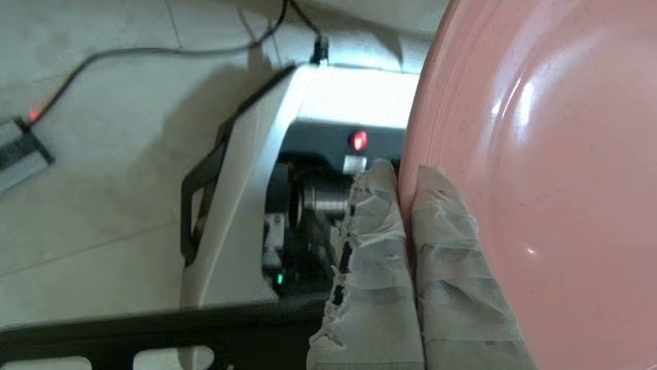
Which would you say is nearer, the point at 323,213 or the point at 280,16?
the point at 323,213

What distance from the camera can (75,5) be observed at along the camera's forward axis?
3.145 ft

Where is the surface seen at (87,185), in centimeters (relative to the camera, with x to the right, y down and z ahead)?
(-46.3, 0.3, 101.9)

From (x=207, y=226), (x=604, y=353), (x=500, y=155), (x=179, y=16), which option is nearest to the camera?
(x=500, y=155)

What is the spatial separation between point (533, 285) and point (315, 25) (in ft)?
3.218

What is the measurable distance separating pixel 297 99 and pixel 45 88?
1.571ft

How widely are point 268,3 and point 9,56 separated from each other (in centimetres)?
47.3

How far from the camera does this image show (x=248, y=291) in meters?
0.883

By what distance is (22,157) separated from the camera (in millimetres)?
939

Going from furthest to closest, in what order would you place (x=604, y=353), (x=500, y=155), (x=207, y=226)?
(x=207, y=226)
(x=604, y=353)
(x=500, y=155)

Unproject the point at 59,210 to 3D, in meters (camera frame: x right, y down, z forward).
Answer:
(-0.515, 0.050, 1.014)

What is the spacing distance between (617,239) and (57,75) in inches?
40.03

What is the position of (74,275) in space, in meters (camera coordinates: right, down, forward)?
(-0.504, 0.182, 1.042)

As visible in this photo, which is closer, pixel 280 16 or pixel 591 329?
pixel 591 329

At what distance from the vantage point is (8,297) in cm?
101.6

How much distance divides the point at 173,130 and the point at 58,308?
423 millimetres

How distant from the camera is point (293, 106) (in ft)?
2.807

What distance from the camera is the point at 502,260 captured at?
6.53 inches

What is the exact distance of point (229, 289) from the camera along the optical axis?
878mm

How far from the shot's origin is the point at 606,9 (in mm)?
154

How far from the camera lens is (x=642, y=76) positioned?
0.164 meters

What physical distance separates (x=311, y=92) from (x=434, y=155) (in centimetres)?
73.4
